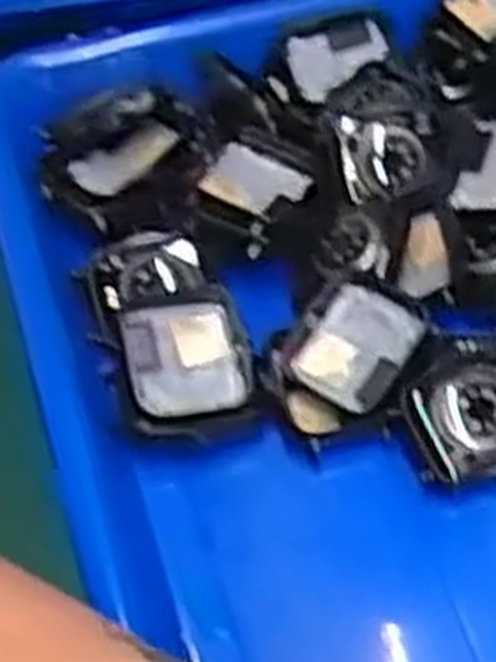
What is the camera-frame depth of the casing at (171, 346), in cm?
40.7
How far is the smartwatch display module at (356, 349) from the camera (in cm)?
40.5
